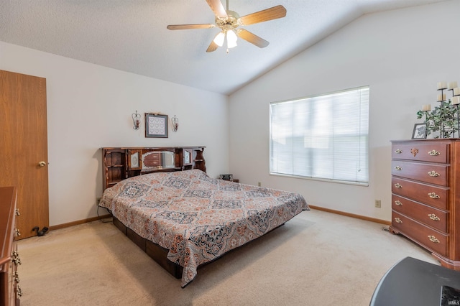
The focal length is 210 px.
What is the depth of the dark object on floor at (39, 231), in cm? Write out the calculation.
Edges: (31, 230), (48, 230)
Actual size ≈ 23.0 cm
Apparent size = 48 - 31 = 17 px
Depth = focal length · actual size / apparent size = 210 · 23.0 / 17 = 284.1 cm
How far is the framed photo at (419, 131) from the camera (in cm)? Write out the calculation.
Edges: (419, 123), (419, 139)
Actual size ≈ 21.0 cm
Apparent size = 139 - 123 = 16 px
Depth = focal length · actual size / apparent size = 210 · 21.0 / 16 = 275.6 cm
